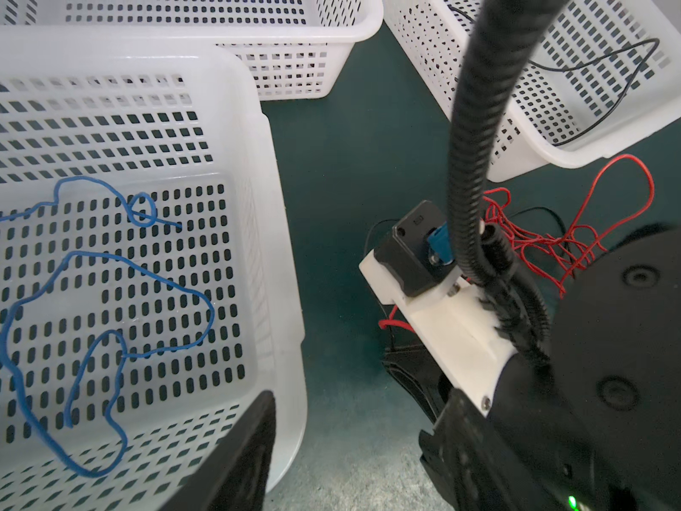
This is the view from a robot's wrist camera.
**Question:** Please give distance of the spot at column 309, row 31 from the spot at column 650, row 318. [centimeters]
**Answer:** Straight line: 25.5 centimeters.

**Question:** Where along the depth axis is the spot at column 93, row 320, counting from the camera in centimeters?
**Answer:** I'd estimate 24.6 centimeters.

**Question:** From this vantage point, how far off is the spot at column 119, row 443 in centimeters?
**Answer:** The depth is 21.1 centimeters.

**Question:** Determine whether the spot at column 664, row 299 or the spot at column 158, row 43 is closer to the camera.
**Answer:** Looks like the spot at column 664, row 299.

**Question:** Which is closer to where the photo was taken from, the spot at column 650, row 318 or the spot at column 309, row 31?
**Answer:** The spot at column 650, row 318, it seems.

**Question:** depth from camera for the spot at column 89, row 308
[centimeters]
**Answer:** It's about 24.4 centimeters away.

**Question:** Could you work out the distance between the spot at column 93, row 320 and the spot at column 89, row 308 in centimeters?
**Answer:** Just about 1.0 centimeters.

